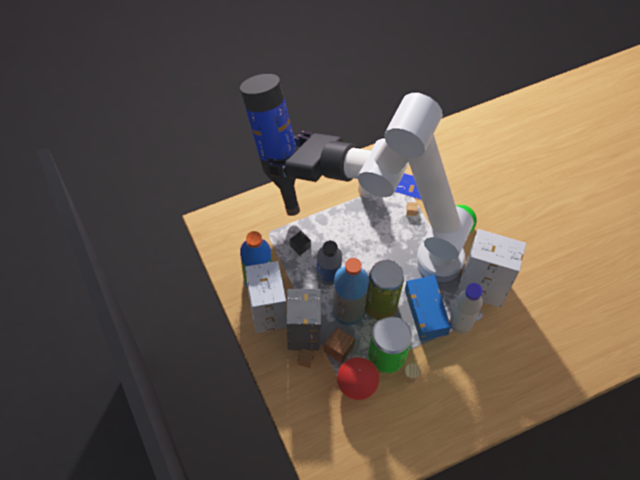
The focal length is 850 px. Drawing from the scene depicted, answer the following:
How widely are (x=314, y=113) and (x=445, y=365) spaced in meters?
1.272

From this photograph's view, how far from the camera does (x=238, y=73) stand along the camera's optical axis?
2.783 m

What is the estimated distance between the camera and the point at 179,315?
7.749 ft

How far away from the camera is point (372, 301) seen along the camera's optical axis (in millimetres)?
1627

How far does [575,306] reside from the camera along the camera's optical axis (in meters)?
1.714

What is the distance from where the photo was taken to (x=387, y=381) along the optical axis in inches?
64.15

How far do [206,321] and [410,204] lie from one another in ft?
2.666

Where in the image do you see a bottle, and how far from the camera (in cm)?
[350,292], 155.8 cm

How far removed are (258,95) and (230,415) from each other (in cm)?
99.1

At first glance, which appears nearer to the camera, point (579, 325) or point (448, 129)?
point (579, 325)

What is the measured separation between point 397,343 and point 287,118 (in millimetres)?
475

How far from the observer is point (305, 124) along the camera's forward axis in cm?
268.8

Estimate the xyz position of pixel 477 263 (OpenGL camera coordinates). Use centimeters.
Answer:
(29.5, -4.4, -159.0)

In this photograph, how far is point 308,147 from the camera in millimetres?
1632

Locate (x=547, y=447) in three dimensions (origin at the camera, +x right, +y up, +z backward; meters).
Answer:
(0.591, -0.539, -2.202)

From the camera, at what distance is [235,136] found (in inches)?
104.75

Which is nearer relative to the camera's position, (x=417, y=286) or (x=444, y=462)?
(x=444, y=462)

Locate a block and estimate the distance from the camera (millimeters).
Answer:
(339, 345), 1617 millimeters

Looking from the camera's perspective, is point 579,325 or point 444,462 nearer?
point 444,462
